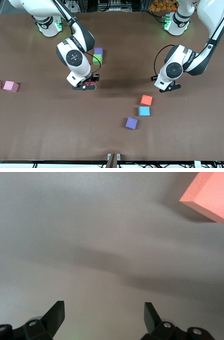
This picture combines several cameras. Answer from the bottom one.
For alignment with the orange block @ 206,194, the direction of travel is right.
